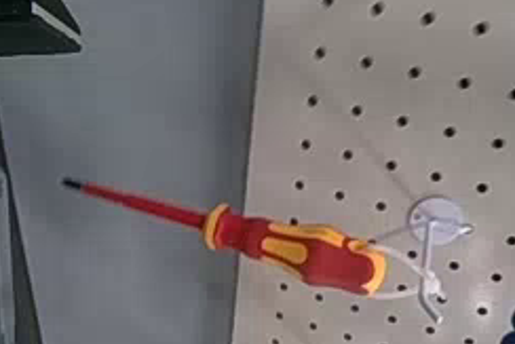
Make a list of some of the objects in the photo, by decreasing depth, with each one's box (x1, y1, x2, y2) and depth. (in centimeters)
- white pegboard hook: [407, 196, 475, 323]; 29.8 cm
- red and yellow screwdriver: [63, 179, 386, 295]; 23.6 cm

